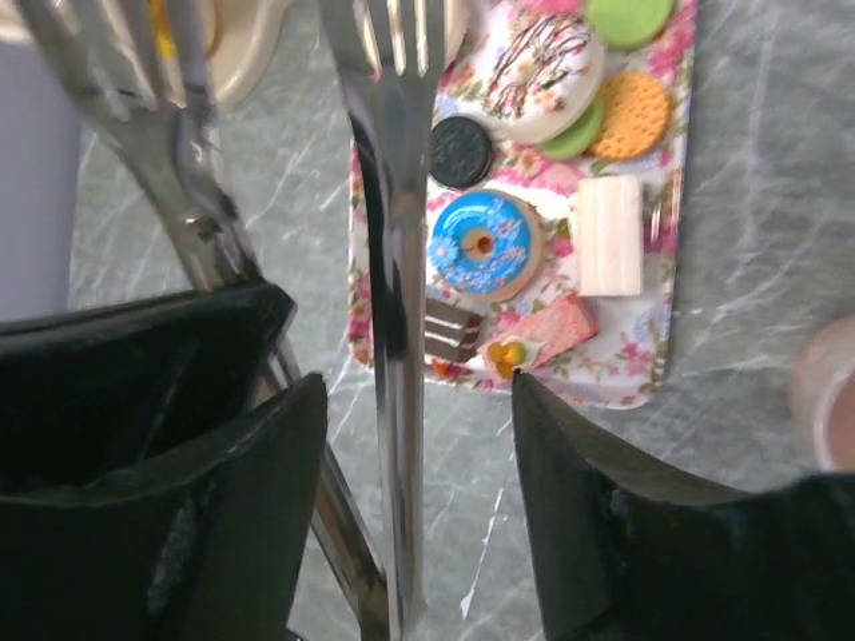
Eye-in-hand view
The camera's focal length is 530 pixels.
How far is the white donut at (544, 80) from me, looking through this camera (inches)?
10
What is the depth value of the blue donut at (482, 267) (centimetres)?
31
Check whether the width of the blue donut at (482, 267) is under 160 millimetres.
Yes
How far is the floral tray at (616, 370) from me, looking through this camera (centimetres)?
32
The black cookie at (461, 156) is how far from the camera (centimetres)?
33
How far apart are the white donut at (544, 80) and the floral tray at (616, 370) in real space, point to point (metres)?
0.17
